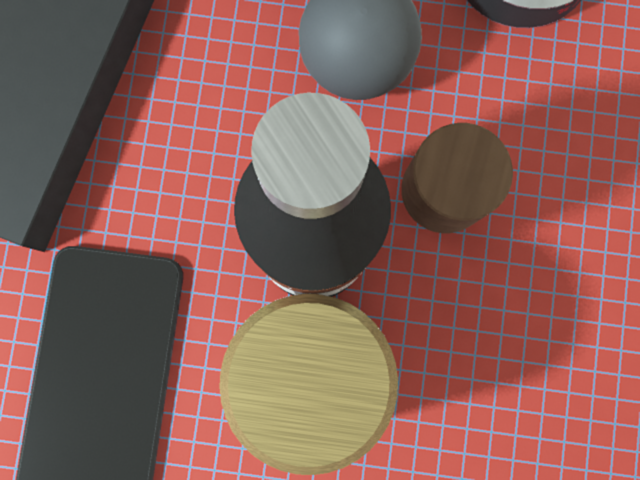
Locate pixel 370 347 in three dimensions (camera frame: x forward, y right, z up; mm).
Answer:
(296, 21, -44)

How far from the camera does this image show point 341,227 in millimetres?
232

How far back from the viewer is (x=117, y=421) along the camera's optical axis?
391mm

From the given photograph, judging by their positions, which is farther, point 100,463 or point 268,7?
point 268,7

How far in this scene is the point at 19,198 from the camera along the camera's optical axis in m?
0.380

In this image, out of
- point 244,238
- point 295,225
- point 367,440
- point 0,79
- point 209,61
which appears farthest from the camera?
point 209,61

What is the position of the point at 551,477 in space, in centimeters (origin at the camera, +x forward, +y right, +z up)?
(39.7, 12.8, -13.1)

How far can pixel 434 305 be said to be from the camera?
0.408m

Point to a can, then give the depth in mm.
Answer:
(308, 384), 294 mm

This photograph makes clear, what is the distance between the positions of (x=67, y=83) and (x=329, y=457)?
242mm

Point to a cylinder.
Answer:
(456,178)

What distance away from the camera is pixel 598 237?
41.3cm

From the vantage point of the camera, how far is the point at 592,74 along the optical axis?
1.391ft

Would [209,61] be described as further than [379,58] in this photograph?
Yes

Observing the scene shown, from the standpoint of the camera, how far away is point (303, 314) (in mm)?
297

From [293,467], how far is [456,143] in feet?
0.582

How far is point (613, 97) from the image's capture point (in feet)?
1.386

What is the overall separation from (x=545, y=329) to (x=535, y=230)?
5.7cm

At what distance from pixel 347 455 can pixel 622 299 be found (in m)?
0.206
